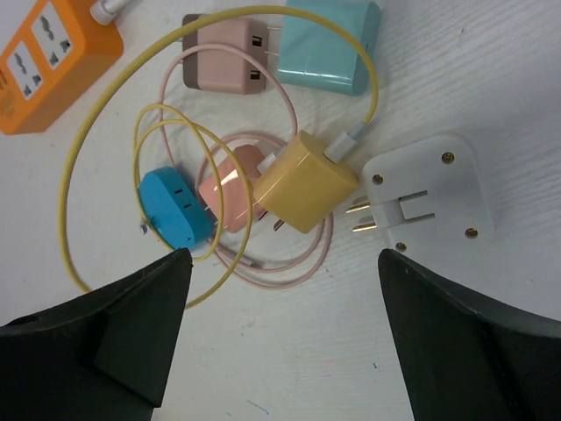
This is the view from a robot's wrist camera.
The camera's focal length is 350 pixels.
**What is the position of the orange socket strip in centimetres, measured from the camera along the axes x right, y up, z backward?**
-16.4, 11.8, -24.4

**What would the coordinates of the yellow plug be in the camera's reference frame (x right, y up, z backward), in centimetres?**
0.8, 1.6, -18.4

